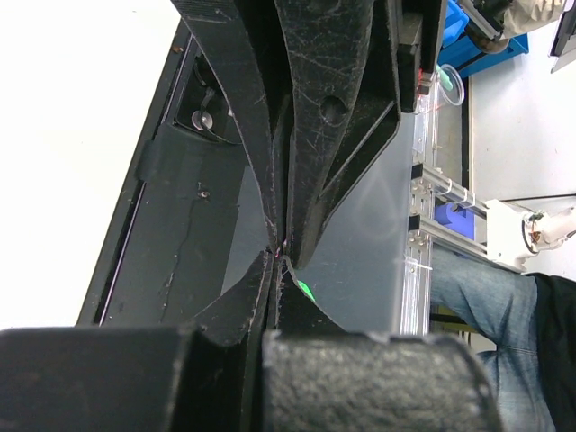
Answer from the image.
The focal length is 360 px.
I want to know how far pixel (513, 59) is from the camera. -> 223.8 centimeters or so.
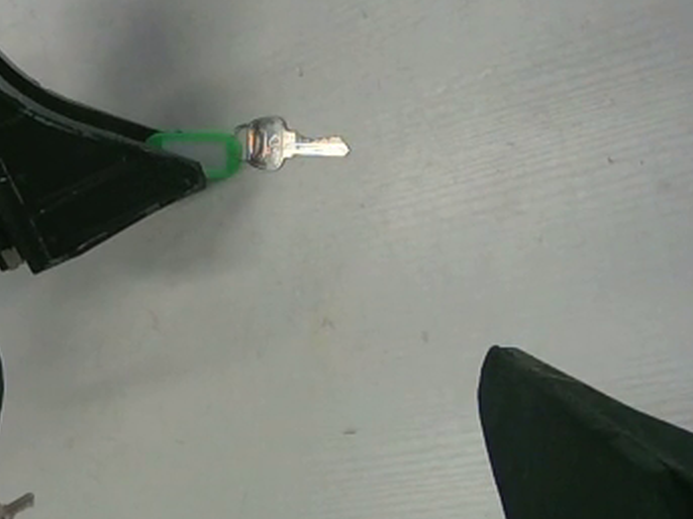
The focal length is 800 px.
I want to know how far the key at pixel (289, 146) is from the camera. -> 36.7 centimeters or so.
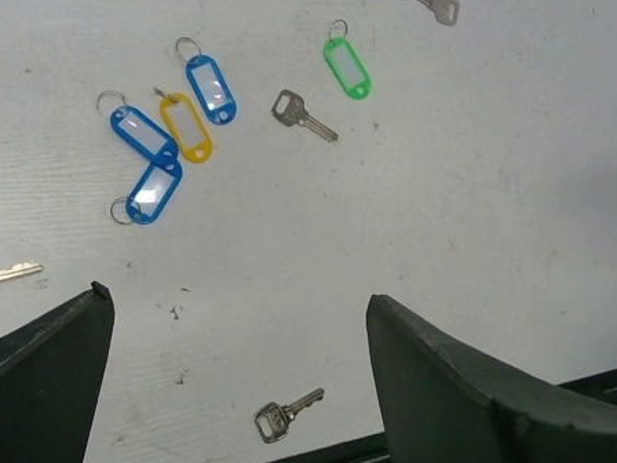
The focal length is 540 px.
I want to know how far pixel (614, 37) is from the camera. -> 51.7 centimeters or so.
